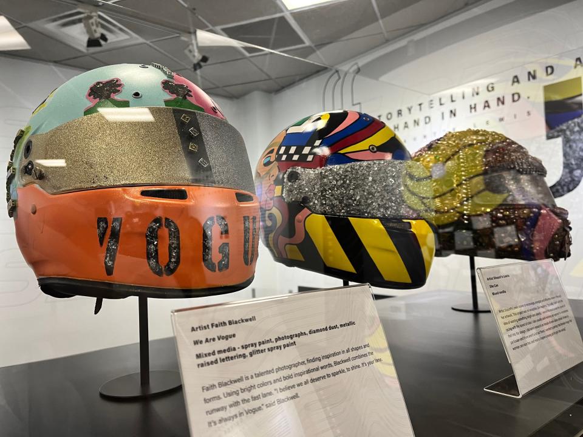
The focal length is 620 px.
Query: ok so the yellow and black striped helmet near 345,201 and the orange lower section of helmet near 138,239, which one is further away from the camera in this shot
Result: the yellow and black striped helmet
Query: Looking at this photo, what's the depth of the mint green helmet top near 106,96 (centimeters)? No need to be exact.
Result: approximately 72 centimeters
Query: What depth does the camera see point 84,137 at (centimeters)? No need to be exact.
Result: approximately 70 centimeters
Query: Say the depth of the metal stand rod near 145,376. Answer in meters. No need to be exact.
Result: approximately 0.78 meters
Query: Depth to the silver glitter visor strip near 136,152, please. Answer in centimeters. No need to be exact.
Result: approximately 70 centimeters
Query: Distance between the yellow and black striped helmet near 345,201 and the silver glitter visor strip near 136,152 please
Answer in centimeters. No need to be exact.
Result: approximately 33 centimeters
